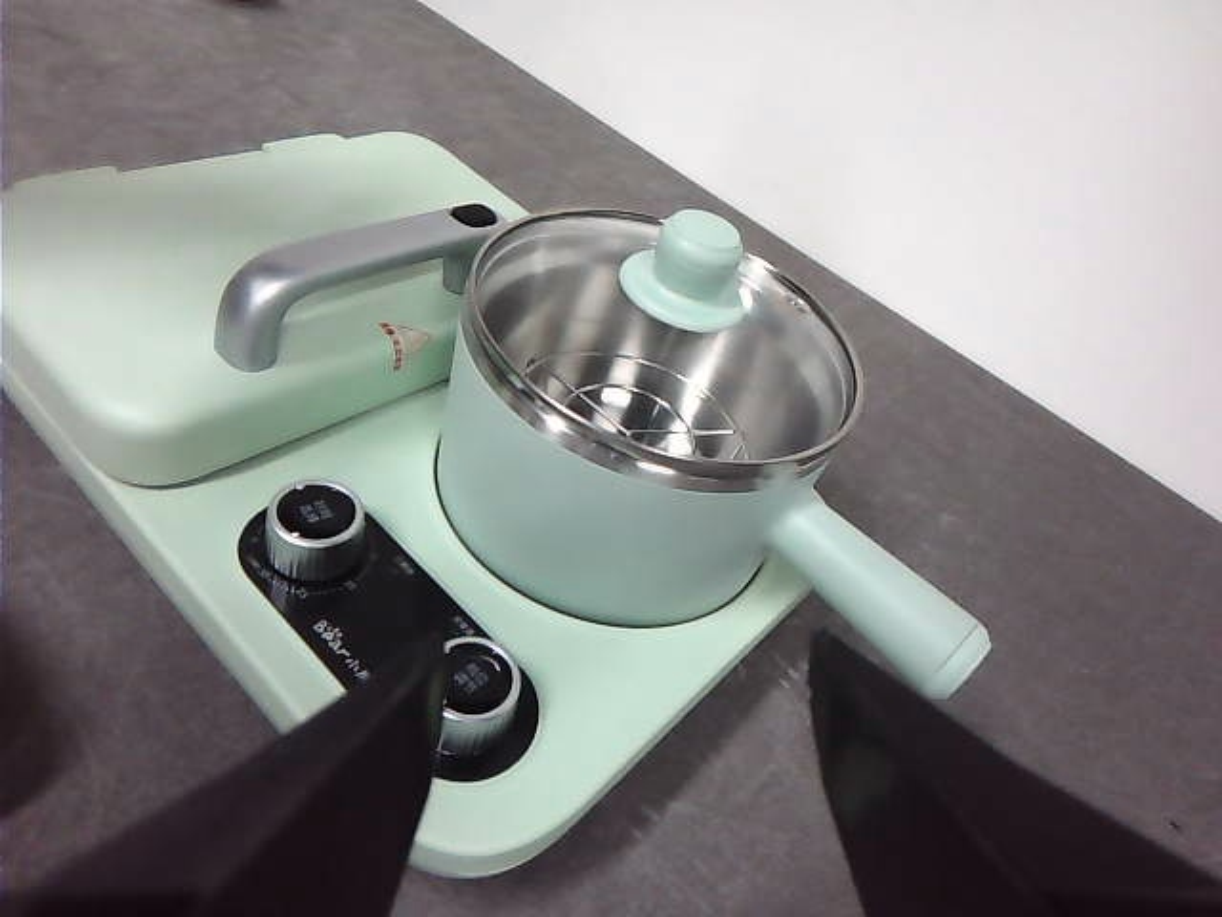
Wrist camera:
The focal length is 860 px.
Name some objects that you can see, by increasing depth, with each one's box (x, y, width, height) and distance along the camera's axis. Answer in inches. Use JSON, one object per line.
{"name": "mint green breakfast machine", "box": [2, 134, 987, 743], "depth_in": 10.9}
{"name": "glass pot lid", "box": [462, 210, 399, 281], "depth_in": 14.5}
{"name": "mint green saucepan", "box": [218, 204, 771, 493], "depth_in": 15.2}

